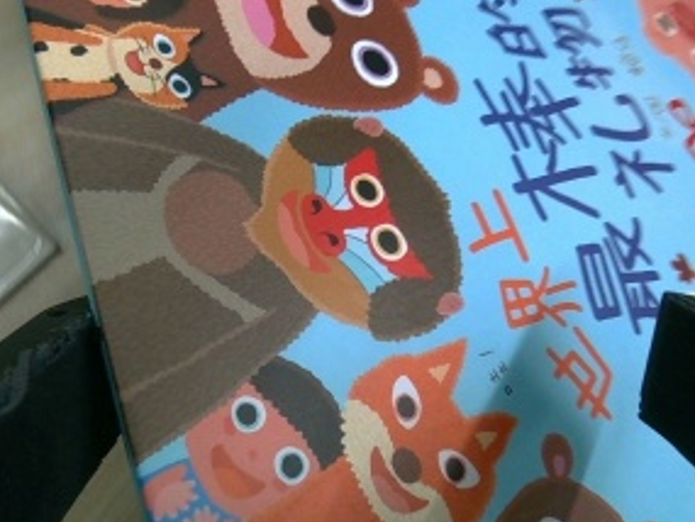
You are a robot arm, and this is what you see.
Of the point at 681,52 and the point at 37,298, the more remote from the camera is the point at 681,52.
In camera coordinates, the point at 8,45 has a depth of 0.15 m.
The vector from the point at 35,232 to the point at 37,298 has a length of 0.02 m.
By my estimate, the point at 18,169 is 0.14 m from the camera.
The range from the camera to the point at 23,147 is 0.14 m.
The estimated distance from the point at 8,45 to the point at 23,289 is 0.07 m.
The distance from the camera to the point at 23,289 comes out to 0.13 m.
